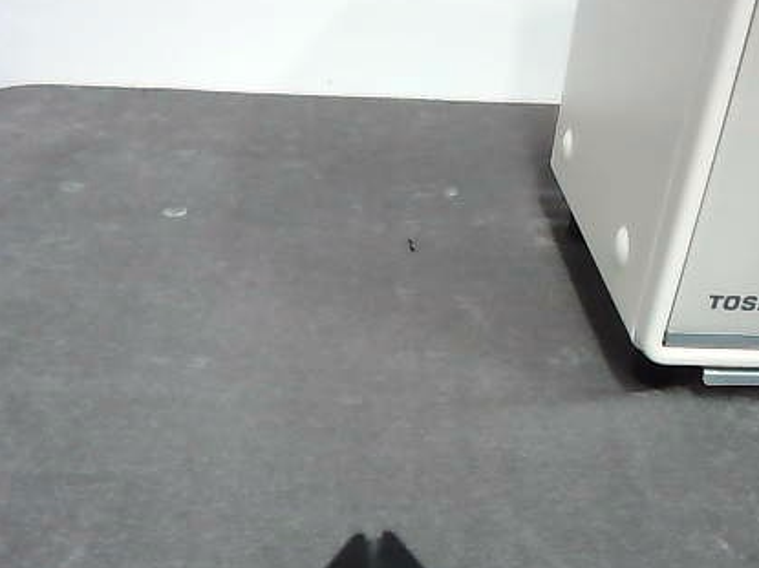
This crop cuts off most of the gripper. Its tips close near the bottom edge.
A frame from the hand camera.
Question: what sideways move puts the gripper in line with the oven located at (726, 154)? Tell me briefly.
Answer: 0.119 meters right, approximately.

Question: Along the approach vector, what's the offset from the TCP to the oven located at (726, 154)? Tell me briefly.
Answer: The oven located at (726, 154): 0.187 meters.

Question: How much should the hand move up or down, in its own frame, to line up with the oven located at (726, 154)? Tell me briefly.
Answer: 0.036 meters up in the tool frame.

